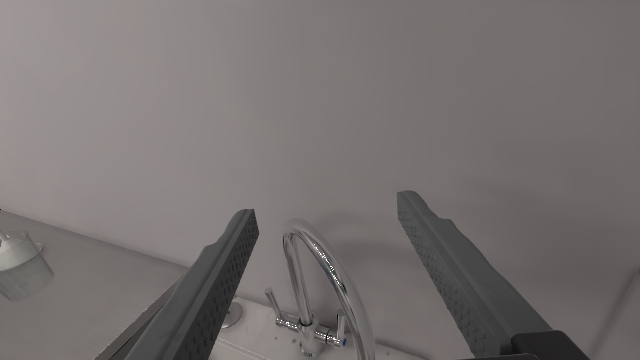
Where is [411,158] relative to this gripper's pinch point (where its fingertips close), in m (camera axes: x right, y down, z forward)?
(0.111, -0.046, 0.197)

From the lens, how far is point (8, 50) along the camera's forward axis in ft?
2.026

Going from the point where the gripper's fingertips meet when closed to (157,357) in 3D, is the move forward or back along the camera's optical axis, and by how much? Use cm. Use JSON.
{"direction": "back", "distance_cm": 9.1}

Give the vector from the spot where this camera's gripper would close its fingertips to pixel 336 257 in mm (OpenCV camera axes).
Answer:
(14, 65, 147)

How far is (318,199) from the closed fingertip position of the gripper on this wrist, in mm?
296

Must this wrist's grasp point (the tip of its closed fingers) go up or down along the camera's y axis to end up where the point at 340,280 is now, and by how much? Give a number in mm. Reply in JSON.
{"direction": "down", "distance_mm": 85}

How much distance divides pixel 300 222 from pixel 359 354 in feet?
0.519

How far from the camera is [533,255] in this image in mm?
361

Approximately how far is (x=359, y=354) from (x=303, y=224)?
153mm

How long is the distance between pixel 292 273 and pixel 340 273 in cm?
19.3

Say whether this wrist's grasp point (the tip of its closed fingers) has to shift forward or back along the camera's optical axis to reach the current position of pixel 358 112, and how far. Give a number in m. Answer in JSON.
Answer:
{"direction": "forward", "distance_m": 0.196}

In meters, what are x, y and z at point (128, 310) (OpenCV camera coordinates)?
(-0.440, 0.300, 0.665)

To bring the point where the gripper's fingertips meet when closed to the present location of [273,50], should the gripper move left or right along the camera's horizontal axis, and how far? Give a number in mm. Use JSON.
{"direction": "left", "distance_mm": 63}

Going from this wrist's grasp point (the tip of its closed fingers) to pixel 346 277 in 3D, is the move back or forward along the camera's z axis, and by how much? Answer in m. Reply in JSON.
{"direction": "forward", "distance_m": 0.137}

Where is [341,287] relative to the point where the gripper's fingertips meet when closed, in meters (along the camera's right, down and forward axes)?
(0.019, 0.092, 0.132)

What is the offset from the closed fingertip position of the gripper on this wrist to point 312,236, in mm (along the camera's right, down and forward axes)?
(-12, 46, 166)

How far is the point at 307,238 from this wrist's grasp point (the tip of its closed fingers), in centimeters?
17.6

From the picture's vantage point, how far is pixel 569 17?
0.245m

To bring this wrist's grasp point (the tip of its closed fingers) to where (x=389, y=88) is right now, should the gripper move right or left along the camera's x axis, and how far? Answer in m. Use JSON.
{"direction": "right", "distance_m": 0.076}

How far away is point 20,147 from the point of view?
0.839 meters
